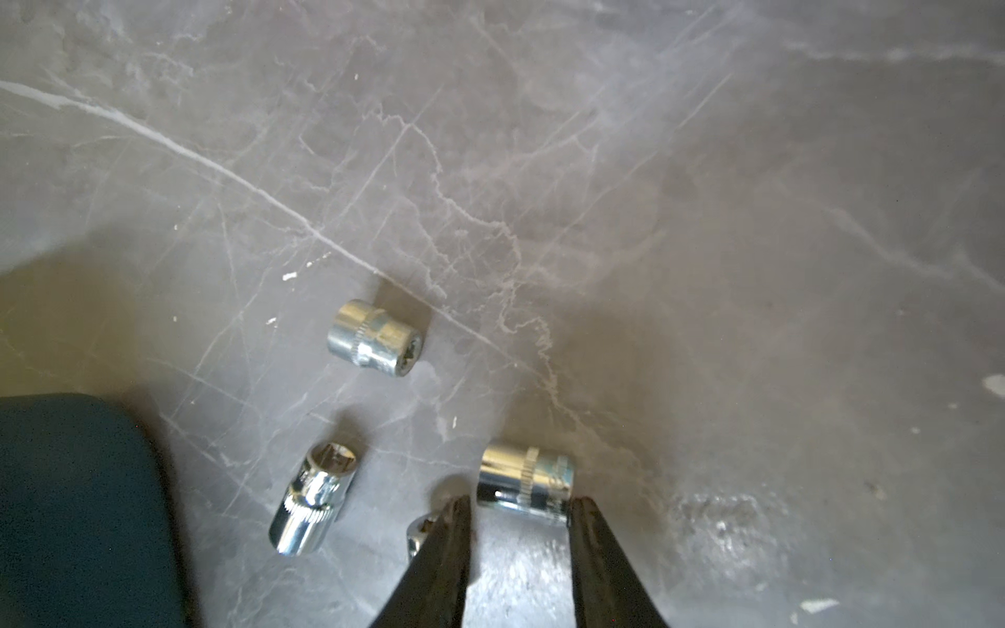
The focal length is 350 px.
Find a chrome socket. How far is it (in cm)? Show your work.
Pixel: (371, 341)
Edge pixels: (334, 321), (417, 359)
Size in pixels = √((417 - 334)² + (359 - 321)²) = 91 px
Physical size ≈ 2.7 cm
Distance = focal length × physical size / size in pixels = 350 × 2.7 / 91 = 10.4 cm
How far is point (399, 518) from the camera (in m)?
0.120
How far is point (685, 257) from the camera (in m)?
0.101
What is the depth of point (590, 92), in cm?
10.7
